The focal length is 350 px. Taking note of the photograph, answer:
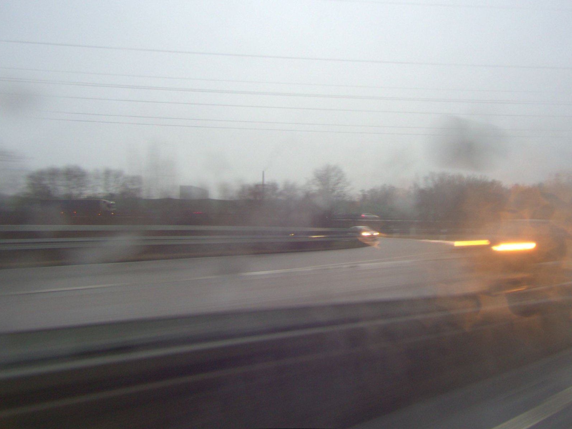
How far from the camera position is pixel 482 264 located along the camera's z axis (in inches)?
447

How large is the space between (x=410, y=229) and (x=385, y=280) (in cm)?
3789

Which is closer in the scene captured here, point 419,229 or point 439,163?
point 439,163

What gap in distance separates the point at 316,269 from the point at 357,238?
17.1m

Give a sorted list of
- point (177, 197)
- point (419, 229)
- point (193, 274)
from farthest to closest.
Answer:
point (419, 229) → point (177, 197) → point (193, 274)

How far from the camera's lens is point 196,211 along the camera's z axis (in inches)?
773

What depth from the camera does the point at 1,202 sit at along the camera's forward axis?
1400cm

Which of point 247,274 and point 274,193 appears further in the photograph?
point 274,193

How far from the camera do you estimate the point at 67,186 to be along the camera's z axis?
49.6 feet

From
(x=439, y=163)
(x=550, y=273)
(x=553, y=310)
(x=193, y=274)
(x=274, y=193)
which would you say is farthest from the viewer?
(x=274, y=193)

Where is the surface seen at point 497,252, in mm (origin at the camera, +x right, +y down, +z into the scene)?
(6870, 1180, 11227)

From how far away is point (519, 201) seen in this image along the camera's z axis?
48.0 meters

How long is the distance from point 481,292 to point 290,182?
21117 mm

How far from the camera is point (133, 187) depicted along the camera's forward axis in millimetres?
28225

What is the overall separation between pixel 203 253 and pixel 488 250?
403 inches

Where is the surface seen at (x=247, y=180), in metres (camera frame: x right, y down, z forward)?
(-3.81, -3.20, 35.02)

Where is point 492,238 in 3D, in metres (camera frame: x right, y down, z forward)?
(6.72, 0.75, 11.28)

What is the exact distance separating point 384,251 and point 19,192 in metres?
15.9

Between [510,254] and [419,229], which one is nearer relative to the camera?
[510,254]

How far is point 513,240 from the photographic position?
10926 mm

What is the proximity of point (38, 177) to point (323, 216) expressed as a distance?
21.0m

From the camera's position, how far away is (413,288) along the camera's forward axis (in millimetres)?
7273

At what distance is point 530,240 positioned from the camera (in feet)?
35.2
